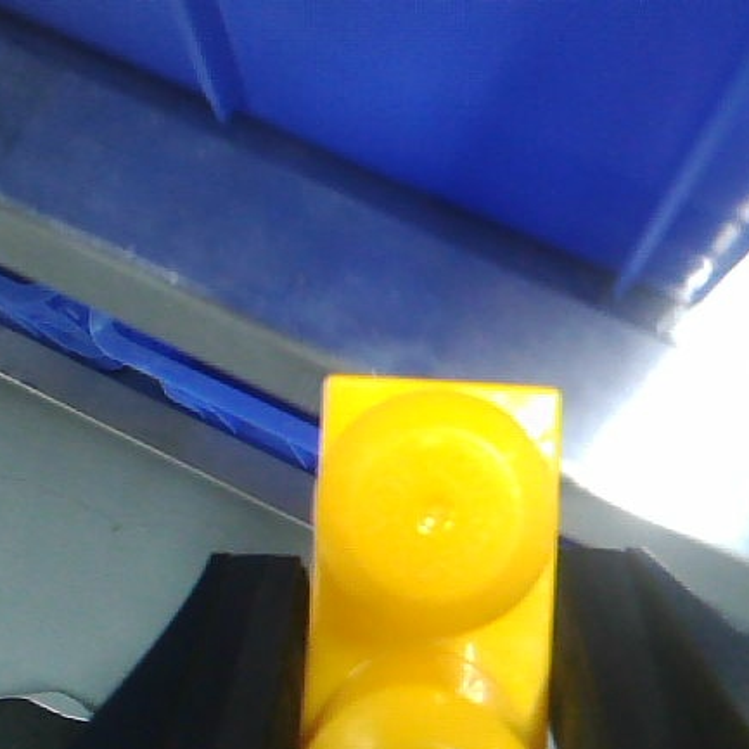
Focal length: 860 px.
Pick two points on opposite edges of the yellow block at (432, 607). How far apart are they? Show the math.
Actual size ≈ 2.9 cm
Edge pixels: (310, 601), (552, 614)
Apparent size = √((552 − 310)² + (614 − 601)²) = 242 px
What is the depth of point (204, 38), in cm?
17.5
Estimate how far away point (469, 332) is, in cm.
18.9
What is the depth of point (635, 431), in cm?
18.2
